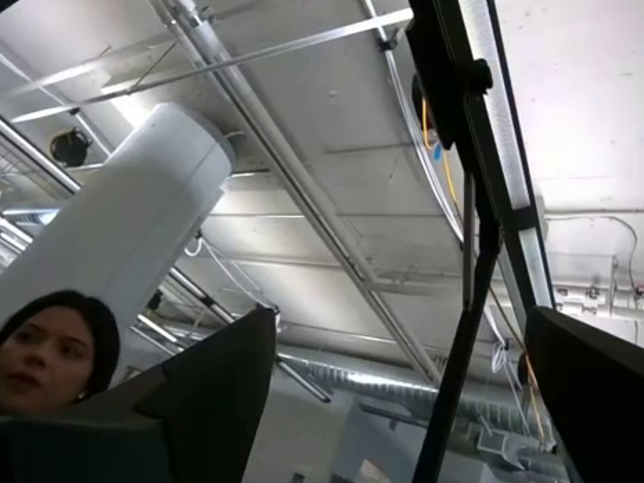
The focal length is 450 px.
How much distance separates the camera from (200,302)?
3.507 meters

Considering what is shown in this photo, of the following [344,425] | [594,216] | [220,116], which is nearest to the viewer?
[594,216]

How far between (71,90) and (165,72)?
2.181 ft

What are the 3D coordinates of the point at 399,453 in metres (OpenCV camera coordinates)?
(0.597, 1.621, 3.346)

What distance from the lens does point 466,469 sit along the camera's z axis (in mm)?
2910

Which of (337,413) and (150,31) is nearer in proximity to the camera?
(150,31)

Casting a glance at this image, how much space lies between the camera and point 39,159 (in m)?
2.383

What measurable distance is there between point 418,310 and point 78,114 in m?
2.081

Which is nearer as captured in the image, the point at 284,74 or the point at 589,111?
the point at 589,111

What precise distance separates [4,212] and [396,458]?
311.5 centimetres

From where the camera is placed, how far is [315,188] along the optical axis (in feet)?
7.057

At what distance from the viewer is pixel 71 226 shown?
60.88 inches

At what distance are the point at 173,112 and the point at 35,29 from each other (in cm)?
73.9

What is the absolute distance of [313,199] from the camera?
7.050 feet

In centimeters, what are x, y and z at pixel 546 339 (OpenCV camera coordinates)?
(4.8, 2.1, 9.2)

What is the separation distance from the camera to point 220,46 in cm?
168.5

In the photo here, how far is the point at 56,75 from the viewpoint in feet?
7.077

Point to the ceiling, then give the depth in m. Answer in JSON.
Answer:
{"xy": [405, 316], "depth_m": 2.632}
